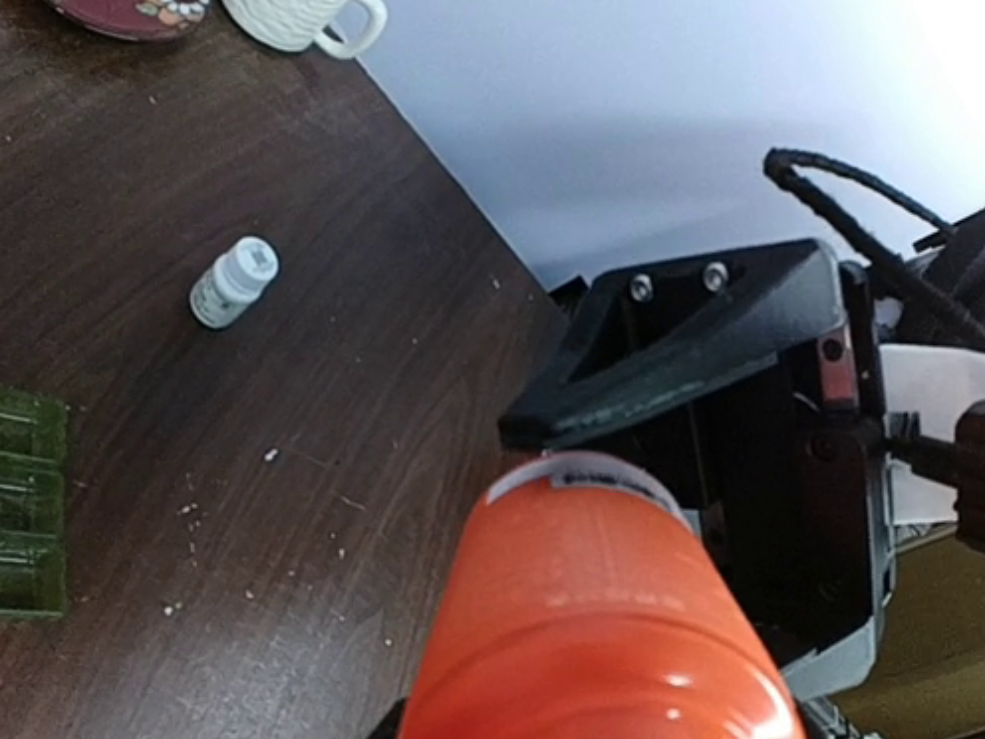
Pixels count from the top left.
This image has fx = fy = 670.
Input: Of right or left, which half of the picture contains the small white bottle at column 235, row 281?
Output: left
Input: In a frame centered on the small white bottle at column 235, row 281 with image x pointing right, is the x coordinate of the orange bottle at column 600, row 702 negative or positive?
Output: positive
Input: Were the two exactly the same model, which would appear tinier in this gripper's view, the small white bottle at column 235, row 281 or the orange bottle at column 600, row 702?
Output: the small white bottle
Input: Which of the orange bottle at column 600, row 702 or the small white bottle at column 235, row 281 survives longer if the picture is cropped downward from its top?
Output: the orange bottle
